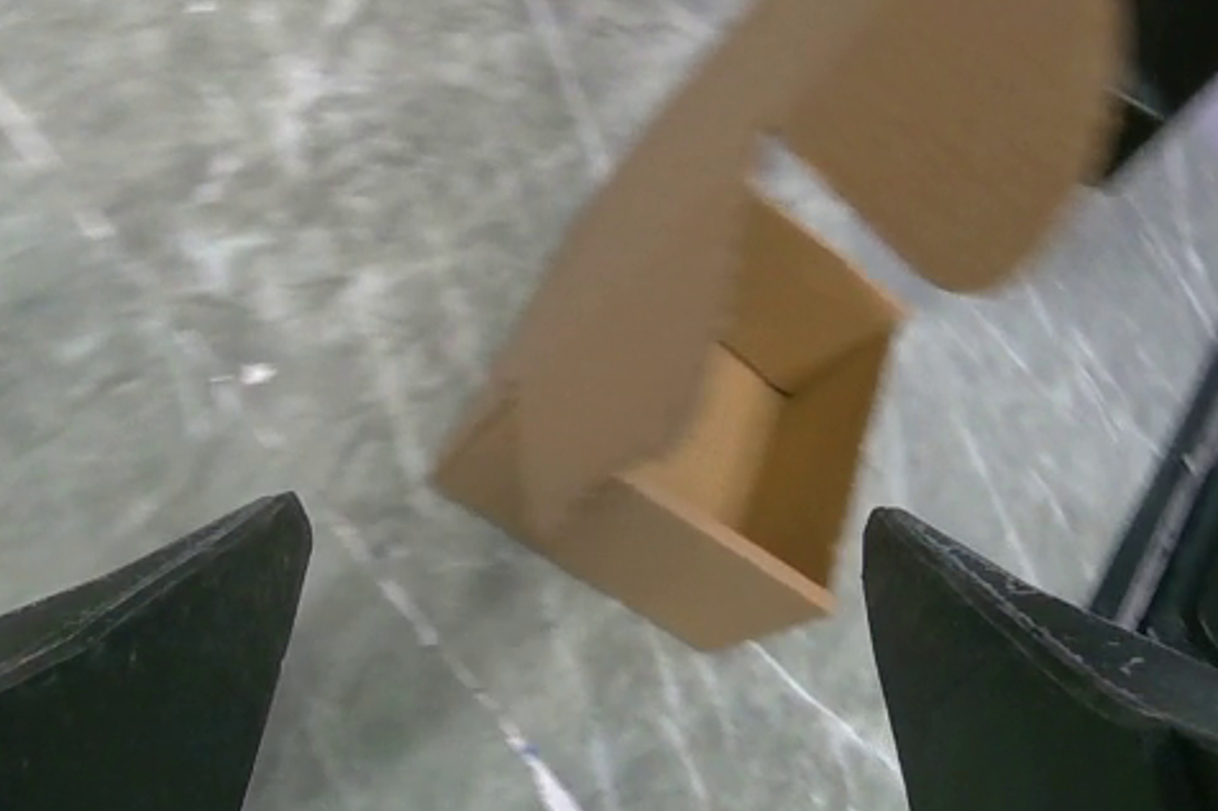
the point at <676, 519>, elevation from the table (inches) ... 2.3
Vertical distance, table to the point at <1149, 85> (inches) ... 6.3
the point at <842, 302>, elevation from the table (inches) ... 2.1
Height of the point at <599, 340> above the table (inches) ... 4.2
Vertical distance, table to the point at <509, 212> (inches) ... 0.0
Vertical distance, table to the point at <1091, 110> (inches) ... 7.9
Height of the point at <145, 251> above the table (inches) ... 0.0
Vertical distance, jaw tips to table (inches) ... 5.2
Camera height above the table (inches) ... 10.2
